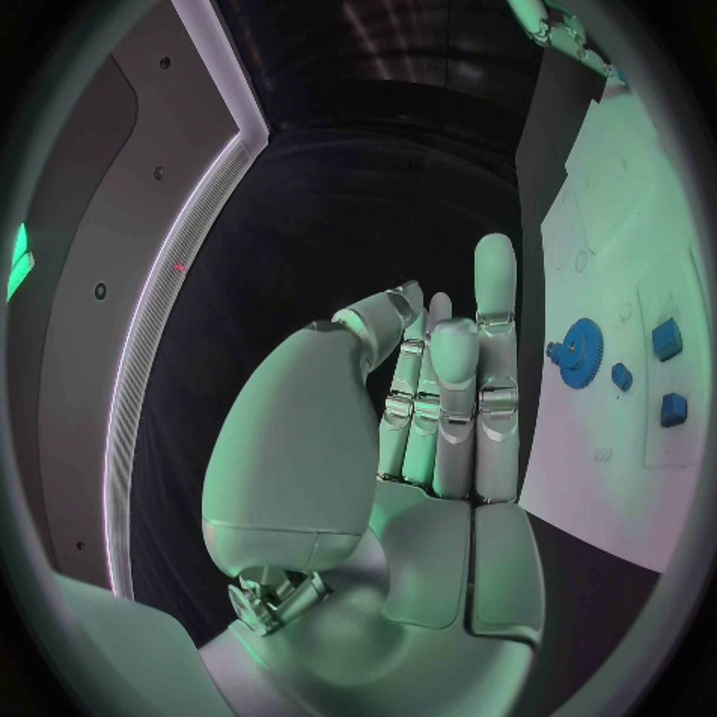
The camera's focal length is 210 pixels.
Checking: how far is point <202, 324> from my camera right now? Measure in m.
Its depth is about 0.94 m.
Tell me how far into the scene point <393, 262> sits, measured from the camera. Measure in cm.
It's 67 cm away.
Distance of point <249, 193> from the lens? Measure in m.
It's 1.21 m away.
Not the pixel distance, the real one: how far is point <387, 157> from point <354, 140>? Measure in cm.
Estimated: 33 cm.
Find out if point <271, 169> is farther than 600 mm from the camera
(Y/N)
Y
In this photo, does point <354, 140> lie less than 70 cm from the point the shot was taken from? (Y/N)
N
